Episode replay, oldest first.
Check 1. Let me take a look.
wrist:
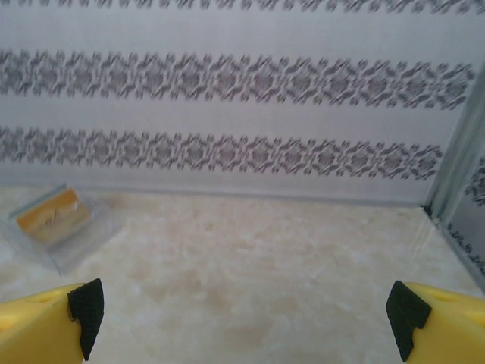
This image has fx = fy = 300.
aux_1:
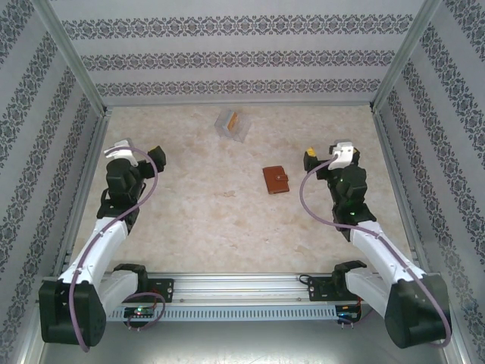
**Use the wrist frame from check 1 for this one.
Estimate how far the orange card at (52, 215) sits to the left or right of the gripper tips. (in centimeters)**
It comes to 26.6 centimeters left.

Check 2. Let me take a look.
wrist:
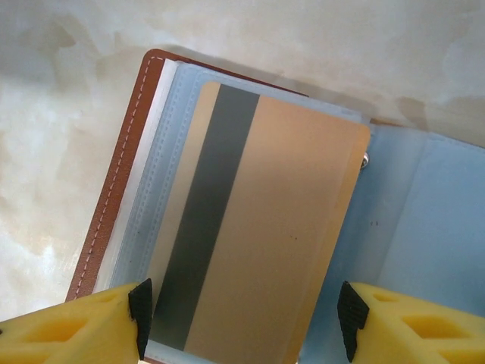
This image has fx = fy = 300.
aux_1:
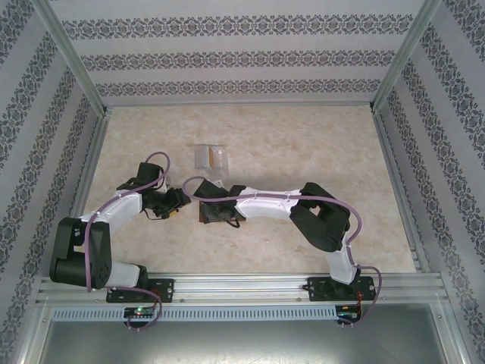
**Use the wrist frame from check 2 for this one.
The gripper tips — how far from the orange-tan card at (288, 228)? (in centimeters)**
I'd put it at 2.6 centimeters.

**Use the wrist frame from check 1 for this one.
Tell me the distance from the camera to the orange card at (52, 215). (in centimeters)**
That's 41.2 centimeters.

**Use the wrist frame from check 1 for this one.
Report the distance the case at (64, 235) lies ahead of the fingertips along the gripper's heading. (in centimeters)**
Roughly 28.5 centimeters ahead of the tips.

